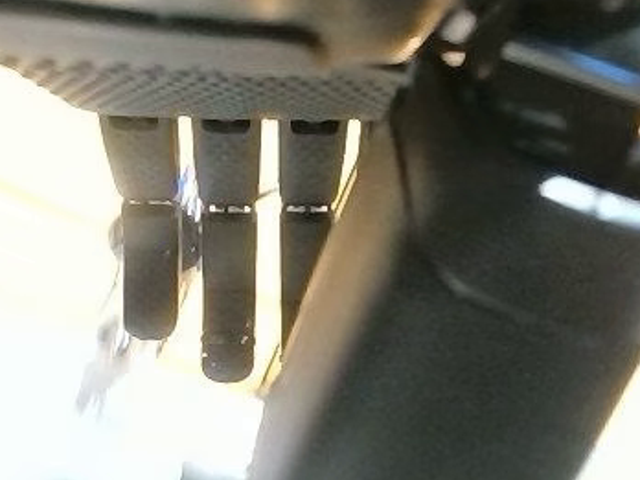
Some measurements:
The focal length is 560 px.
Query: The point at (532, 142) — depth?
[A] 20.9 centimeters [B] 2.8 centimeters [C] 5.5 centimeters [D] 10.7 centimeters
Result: [C]
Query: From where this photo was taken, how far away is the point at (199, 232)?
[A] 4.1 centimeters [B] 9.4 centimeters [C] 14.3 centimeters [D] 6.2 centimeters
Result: [C]
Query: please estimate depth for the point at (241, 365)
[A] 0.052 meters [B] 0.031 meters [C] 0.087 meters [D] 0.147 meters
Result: [D]
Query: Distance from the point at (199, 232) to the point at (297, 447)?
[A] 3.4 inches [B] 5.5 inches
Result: [A]
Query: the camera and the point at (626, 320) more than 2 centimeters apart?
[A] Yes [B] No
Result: [A]
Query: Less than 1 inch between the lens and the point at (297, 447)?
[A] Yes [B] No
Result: [B]
